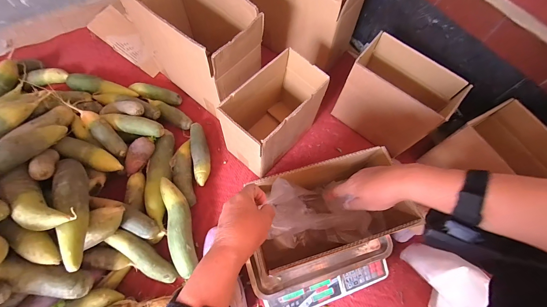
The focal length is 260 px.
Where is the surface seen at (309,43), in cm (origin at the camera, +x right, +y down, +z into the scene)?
(12.1, -36.9, 85.6)

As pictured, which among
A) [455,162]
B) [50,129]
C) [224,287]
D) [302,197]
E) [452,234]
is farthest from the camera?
[455,162]

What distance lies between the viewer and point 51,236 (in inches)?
21.57

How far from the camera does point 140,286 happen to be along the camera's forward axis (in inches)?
26.38

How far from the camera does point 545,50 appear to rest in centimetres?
53.3

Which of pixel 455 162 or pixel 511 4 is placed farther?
pixel 455 162

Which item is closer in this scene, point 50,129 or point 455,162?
point 50,129

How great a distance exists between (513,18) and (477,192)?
55.1 cm

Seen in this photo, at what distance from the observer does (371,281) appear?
0.68 m

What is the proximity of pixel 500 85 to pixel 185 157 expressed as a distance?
883 millimetres

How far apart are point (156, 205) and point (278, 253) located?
15.24 inches

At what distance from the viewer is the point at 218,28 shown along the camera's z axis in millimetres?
921

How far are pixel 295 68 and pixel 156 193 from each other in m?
0.53

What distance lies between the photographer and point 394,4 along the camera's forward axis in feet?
2.65

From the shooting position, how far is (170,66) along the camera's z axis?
814 mm

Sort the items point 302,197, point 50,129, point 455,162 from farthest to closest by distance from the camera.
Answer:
point 455,162 → point 50,129 → point 302,197

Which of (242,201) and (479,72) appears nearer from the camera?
(242,201)

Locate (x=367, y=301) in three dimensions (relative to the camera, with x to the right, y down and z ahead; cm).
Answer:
(24.6, 39.2, 68.1)

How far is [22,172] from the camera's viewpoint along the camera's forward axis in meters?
0.57

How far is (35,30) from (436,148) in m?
1.58

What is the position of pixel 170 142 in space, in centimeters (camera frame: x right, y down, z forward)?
(-31.8, -3.6, 78.6)

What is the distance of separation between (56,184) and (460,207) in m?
0.76

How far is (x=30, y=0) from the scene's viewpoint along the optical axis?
99.0cm
